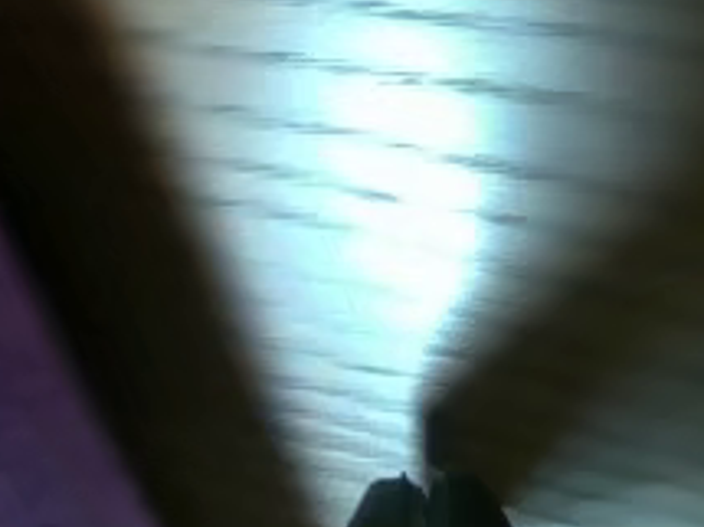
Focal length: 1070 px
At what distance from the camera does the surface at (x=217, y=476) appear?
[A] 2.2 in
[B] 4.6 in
[B]

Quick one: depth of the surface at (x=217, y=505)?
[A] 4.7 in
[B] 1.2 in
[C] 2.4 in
[A]

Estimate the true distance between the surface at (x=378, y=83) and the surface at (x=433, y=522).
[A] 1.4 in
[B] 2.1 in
[A]

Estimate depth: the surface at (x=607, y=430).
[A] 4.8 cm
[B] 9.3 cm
[B]

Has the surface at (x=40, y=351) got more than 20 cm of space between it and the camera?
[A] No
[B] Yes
[A]

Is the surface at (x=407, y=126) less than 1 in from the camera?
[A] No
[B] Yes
[A]

